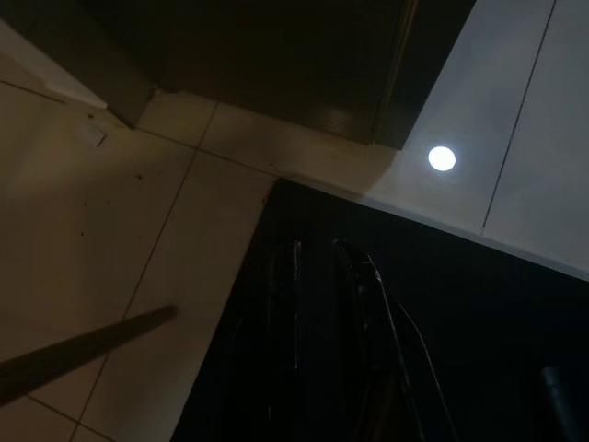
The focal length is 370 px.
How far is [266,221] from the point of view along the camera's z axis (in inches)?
31.21

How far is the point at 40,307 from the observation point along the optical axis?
81.7cm

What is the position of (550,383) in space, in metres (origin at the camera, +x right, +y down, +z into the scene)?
(0.449, 0.282, 0.634)

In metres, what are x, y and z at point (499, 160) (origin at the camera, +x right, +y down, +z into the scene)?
(0.415, -0.124, 0.736)

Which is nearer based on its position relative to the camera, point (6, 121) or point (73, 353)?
point (73, 353)

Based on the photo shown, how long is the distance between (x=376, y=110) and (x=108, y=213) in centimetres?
63.1

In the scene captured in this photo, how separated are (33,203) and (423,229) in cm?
88.7

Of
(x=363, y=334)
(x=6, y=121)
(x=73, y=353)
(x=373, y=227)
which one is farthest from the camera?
(x=6, y=121)

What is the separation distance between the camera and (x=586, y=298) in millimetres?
662

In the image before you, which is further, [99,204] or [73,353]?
[99,204]

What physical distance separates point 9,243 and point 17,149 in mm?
232

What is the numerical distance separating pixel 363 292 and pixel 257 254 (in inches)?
28.02

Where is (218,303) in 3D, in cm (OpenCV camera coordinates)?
(-15.8, 17.0, 76.9)

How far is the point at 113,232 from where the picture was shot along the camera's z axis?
82.9 centimetres

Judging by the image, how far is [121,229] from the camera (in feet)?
2.72

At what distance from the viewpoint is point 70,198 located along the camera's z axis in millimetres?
853

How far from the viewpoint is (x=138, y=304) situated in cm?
79.2

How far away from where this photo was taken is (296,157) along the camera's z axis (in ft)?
2.67

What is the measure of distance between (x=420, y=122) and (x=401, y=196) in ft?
0.55

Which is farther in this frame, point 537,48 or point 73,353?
point 537,48

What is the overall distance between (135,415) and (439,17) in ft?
2.80

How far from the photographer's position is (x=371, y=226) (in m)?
0.75

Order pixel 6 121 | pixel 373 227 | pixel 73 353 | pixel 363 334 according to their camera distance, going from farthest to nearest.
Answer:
pixel 6 121
pixel 373 227
pixel 73 353
pixel 363 334
